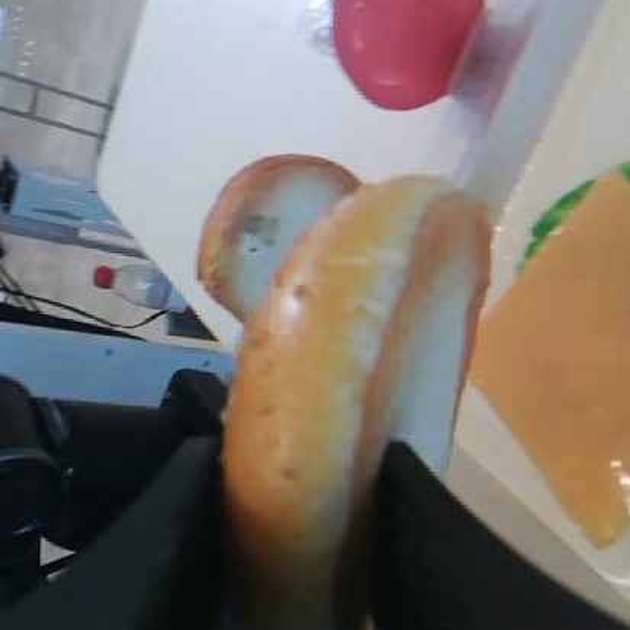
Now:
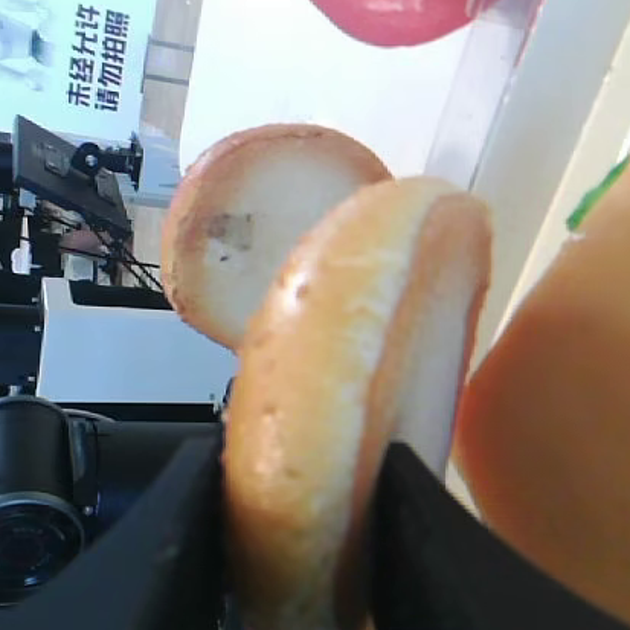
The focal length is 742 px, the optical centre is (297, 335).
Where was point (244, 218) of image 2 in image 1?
[272, 220]
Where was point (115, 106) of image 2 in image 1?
out of view
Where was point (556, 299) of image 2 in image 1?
[544, 264]
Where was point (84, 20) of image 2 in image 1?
out of view
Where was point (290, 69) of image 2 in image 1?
[244, 116]
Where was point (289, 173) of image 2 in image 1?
[307, 189]
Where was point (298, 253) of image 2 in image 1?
moved
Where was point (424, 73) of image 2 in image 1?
[383, 132]
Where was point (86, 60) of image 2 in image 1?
out of view
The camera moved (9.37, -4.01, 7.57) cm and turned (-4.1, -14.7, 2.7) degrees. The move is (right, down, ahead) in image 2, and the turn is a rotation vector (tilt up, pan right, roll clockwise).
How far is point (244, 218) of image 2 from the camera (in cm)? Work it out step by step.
Match in image 1: (272, 220)
Lens distortion: small
Corrected for the turn = (272, 220) rotated by (4.1, 14.7, -2.7) degrees = (459, 158)
Parallax in x = 459 - 244 = 215 px
Pixels from centre = 459 - 297 = 162 px
Depth = (focal length * move right - pixels from centre * move ahead) / parallax = (742 * 9.37 - 162 * 7.57) / 215 = (6952.54 - 1226.34) / 215 = 5726.2 / 215 = 26.6 cm
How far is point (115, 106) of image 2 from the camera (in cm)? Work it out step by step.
Match in image 1: out of view, so can't triangulate
Estimated depth: about 260.2 cm
